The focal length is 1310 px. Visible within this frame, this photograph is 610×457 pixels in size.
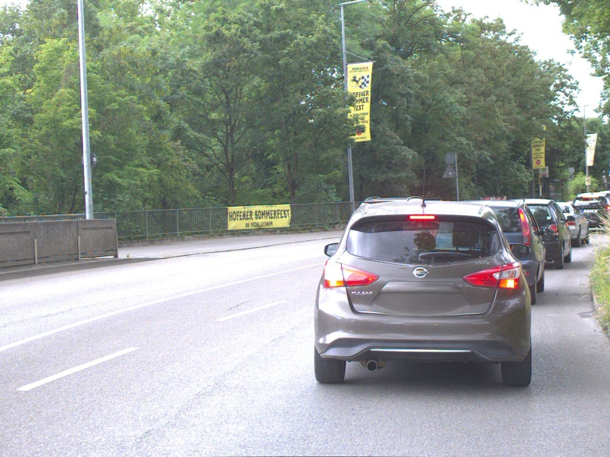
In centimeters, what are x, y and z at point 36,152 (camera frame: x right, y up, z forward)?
(-872, 246, 4236)

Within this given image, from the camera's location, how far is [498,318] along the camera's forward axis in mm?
10111

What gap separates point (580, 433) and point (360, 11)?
56347 mm

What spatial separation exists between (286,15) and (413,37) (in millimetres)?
20452

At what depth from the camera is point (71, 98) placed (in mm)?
42047

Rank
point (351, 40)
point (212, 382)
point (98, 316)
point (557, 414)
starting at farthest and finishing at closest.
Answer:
point (351, 40)
point (98, 316)
point (212, 382)
point (557, 414)

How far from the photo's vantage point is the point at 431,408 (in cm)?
971

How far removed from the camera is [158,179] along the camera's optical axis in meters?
44.3

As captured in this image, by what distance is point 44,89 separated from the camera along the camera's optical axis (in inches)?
1791

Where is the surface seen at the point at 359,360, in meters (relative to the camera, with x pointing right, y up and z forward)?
(0.42, -1.02, 10.09)

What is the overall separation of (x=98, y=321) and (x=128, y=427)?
7514 mm

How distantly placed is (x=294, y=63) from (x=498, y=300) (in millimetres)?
46016

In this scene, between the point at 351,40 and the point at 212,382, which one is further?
the point at 351,40

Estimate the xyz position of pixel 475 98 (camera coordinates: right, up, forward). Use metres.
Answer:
(9.28, 7.05, 71.22)

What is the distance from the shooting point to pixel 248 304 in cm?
1867

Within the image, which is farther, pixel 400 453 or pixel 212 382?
pixel 212 382

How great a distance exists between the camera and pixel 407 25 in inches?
3006

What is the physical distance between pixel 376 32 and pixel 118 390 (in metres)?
54.7

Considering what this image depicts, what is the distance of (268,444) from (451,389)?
108 inches

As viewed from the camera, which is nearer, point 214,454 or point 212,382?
point 214,454

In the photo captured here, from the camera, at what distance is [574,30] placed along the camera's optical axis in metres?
39.4

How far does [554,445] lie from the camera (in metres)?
8.30

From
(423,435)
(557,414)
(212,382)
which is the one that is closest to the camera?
(423,435)
